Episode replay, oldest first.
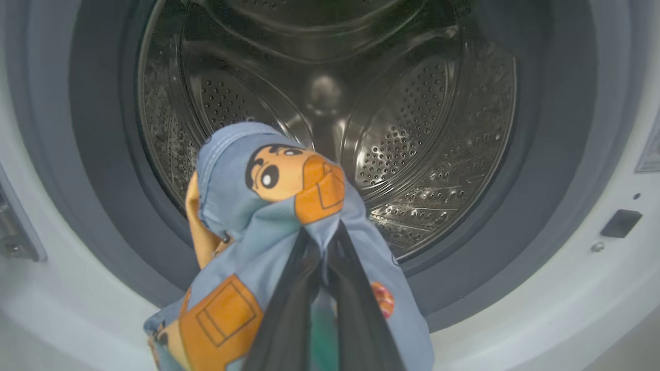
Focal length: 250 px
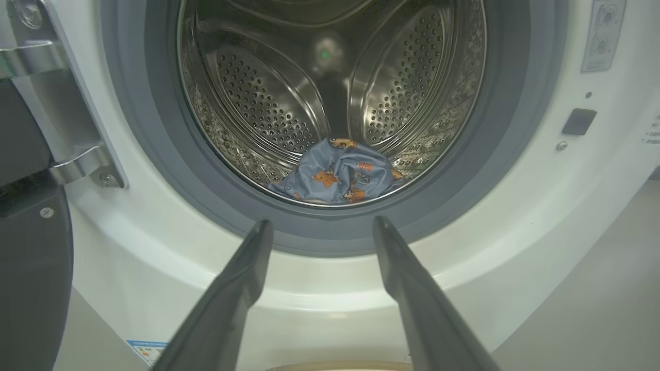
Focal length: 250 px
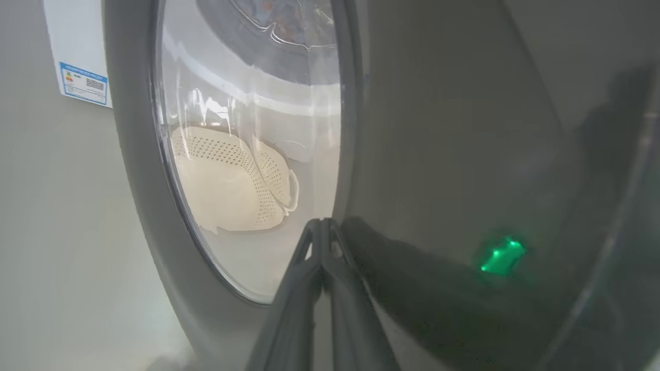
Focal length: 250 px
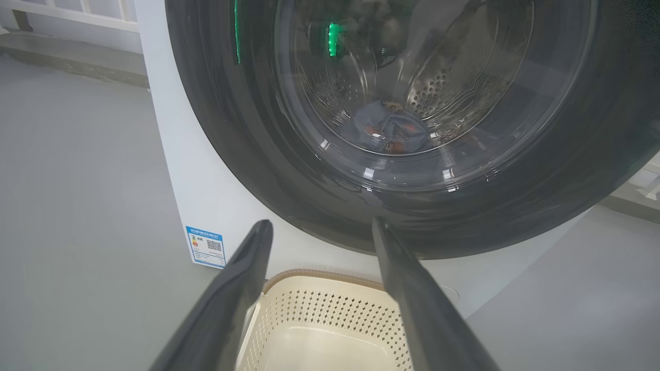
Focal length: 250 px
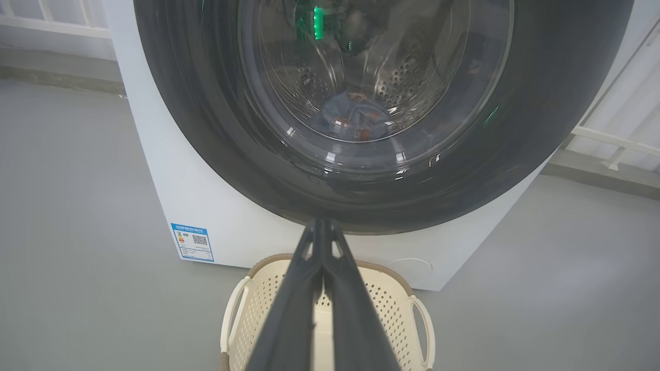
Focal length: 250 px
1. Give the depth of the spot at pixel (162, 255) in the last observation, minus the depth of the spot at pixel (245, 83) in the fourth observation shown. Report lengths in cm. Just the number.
27.9
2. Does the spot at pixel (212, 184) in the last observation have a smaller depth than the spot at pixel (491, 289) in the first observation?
no
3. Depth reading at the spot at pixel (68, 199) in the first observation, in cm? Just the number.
12.2
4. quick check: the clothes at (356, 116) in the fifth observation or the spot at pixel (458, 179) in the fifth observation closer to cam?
spot at pixel (458, 179) in the fifth observation
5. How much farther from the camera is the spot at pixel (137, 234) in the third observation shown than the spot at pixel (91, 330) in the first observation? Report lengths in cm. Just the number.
32.6
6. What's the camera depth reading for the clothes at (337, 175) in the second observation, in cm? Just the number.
34.3
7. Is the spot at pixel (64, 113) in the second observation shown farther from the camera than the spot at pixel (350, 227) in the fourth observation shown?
no
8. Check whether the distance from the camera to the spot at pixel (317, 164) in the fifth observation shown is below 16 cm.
no
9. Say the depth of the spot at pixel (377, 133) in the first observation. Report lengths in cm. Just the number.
45.1
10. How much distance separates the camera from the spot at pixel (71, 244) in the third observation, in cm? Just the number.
43.0
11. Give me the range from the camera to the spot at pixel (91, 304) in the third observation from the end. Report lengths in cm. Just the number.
42.2
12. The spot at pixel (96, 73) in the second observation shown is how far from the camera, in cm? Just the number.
15.8
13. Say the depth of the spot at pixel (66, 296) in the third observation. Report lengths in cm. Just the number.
40.4
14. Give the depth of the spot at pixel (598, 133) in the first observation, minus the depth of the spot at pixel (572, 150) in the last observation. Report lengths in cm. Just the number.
-121.4
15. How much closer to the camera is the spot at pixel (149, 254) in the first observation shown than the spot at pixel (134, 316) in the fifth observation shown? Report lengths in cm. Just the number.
27.1
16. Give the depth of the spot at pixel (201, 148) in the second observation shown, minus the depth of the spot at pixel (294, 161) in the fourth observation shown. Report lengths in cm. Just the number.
-6.6
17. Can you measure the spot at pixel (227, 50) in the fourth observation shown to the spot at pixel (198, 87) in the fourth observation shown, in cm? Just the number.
4.6
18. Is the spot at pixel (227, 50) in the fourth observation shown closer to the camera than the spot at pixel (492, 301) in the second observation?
yes
